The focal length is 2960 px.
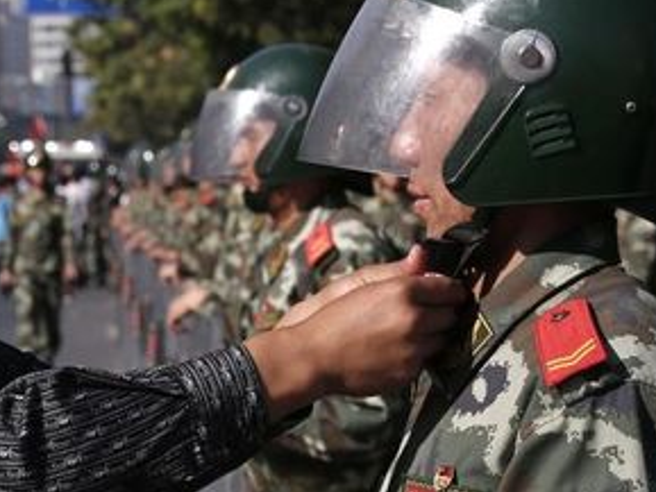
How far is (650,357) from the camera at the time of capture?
3136 mm

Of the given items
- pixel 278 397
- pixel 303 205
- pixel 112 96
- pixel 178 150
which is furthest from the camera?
pixel 112 96

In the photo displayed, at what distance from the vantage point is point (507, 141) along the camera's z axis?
3364 mm

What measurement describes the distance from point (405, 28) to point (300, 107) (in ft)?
16.9

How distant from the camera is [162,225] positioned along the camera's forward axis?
92.7ft

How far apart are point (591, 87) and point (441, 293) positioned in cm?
39

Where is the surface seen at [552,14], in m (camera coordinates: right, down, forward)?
(0.26, -0.26, 3.40)

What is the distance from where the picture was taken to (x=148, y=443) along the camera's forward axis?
2.93 metres

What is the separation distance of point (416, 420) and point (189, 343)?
340 inches

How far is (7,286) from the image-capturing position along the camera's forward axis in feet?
82.5

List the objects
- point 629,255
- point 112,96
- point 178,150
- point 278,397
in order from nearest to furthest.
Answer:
point 278,397 < point 629,255 < point 178,150 < point 112,96

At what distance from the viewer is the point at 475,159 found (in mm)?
3387

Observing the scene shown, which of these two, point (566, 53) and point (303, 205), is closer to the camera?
point (566, 53)

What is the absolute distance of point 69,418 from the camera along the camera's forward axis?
9.59ft

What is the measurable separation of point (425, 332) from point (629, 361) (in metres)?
0.22

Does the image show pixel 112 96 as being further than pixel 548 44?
Yes

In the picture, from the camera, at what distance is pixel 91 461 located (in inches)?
115

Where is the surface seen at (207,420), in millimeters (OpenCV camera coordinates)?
(-120, 175, 2957)

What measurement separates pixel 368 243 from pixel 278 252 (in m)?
0.42

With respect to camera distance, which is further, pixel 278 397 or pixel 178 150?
pixel 178 150

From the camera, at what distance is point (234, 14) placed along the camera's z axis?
2852cm

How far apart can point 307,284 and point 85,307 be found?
1323 inches

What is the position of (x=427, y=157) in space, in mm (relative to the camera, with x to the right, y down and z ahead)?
(116, -103, 3466)
